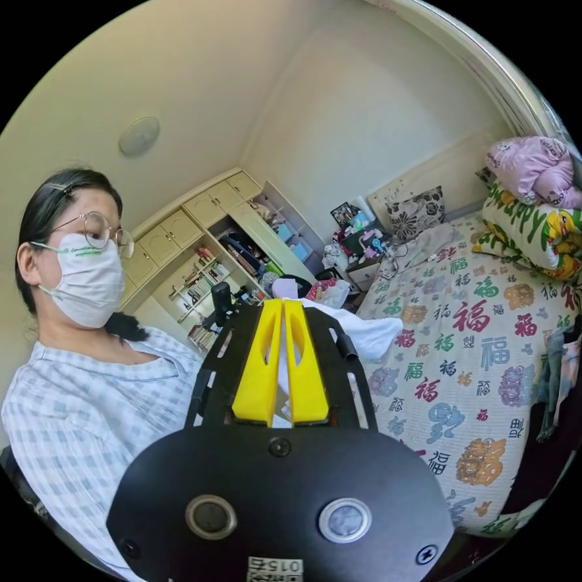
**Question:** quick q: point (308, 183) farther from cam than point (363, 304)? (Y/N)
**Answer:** Y

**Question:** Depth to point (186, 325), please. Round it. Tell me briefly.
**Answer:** Somewhere near 9 ft.

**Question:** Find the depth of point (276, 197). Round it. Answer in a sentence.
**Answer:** It's 10 ft away.

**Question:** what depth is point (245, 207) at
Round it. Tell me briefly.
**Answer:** Depth: 9 ft.

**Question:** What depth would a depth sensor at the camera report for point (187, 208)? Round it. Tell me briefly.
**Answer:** Somewhere near 8 ft.

